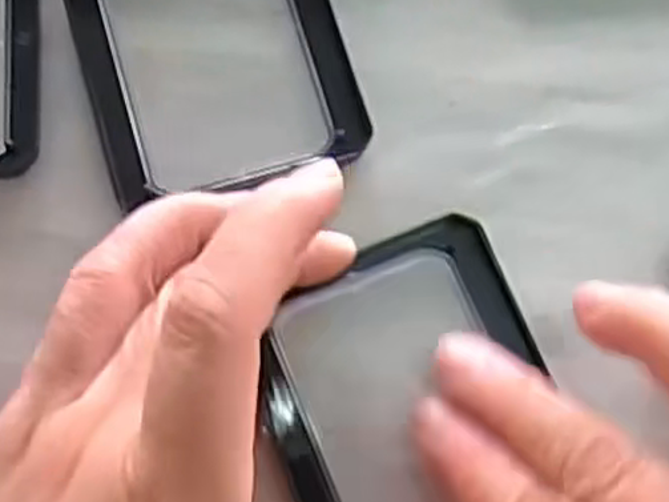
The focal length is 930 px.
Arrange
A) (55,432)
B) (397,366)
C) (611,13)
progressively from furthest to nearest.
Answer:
(611,13) > (397,366) > (55,432)

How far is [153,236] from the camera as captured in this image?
0.200m

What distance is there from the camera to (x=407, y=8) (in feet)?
0.850

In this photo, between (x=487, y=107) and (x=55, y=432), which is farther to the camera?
(x=487, y=107)

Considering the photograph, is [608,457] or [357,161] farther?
[357,161]

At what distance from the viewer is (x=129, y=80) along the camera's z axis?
25.4 centimetres

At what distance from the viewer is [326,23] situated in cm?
25.2

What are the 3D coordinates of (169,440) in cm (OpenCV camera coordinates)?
(-3.0, 3.4, 16.6)

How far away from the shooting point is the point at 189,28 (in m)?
0.258

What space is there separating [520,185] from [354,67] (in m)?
0.053

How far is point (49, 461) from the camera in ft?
0.598

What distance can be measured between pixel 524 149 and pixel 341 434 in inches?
3.51

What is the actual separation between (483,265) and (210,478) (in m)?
0.102

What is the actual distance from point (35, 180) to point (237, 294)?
10.3cm

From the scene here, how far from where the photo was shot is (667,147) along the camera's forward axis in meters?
0.255

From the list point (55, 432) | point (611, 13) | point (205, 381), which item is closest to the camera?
point (205, 381)

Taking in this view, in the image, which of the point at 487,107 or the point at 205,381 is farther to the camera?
the point at 487,107

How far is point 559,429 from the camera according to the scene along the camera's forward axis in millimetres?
202

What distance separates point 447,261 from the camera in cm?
24.2

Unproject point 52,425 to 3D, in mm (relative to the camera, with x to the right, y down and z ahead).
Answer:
(-58, 36, 187)

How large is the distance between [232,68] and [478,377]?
0.351ft

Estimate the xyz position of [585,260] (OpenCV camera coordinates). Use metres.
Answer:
(0.063, 0.003, 0.243)
